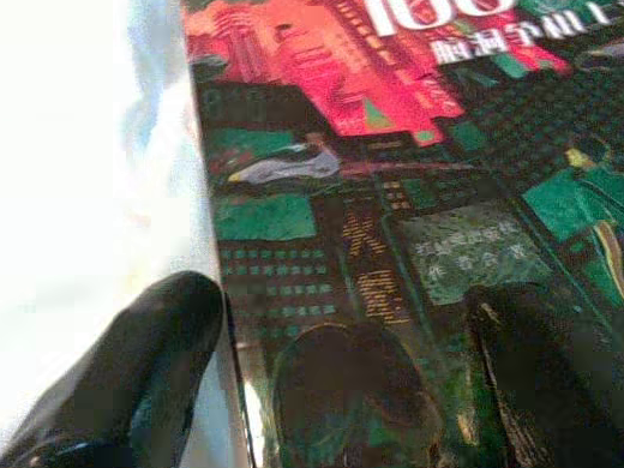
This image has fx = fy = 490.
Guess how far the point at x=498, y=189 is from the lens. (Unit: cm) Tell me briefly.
11.3 centimetres, roughly.
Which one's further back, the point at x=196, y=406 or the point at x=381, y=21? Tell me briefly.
That would be the point at x=381, y=21.
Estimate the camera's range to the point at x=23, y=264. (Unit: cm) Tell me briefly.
Somewhere near 11.2 centimetres.
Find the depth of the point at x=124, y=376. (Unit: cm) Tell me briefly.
The point at x=124, y=376 sits about 6.6 centimetres away.
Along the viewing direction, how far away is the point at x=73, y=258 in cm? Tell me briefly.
The point at x=73, y=258 sits about 11.3 centimetres away.
